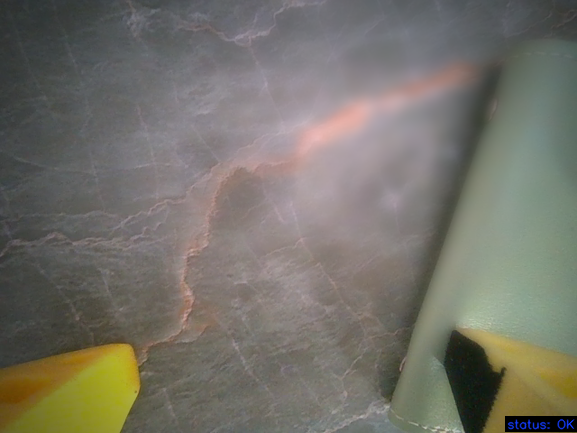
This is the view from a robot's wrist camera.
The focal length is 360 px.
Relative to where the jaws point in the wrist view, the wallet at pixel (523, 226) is 3 centimeters up.
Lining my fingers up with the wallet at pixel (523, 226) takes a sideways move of 6 centimeters right.
